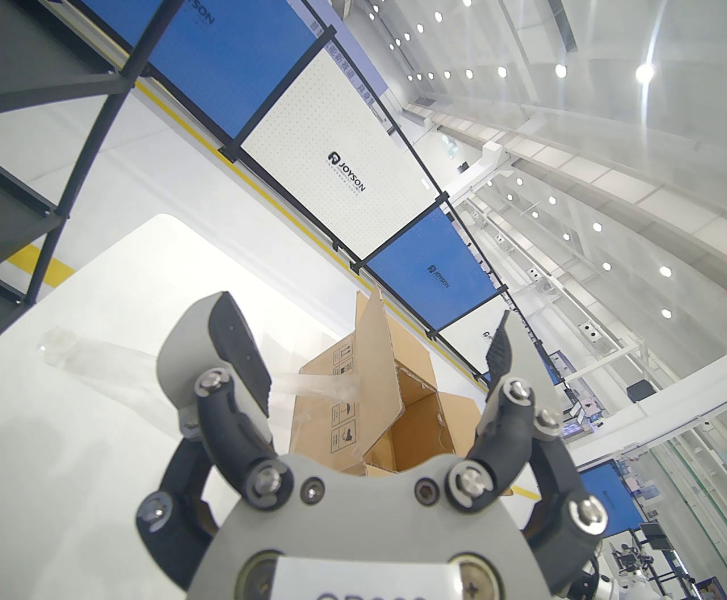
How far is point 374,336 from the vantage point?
39.8 centimetres

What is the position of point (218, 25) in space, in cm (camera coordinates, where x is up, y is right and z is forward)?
(179.5, -99.5, 162.0)

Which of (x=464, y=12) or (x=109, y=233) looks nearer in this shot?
(x=109, y=233)

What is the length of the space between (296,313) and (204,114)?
2.152 meters

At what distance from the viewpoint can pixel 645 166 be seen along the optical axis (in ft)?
14.708

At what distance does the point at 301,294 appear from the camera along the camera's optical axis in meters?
1.863

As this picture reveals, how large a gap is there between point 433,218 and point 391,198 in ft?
1.509

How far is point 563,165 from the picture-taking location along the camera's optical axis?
214.82 inches

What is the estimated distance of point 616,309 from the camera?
590.3 centimetres

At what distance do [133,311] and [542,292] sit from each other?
7.787 m

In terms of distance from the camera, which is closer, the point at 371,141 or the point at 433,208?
the point at 371,141

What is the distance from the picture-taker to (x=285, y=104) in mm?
1933

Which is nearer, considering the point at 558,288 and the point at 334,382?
the point at 334,382

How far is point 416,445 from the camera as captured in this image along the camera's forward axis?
624mm

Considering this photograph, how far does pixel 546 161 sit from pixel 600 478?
6.478 metres

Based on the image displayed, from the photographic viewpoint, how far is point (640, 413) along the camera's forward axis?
182.81 inches

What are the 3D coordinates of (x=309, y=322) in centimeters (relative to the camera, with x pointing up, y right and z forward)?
(-5.7, -15.3, 69.0)
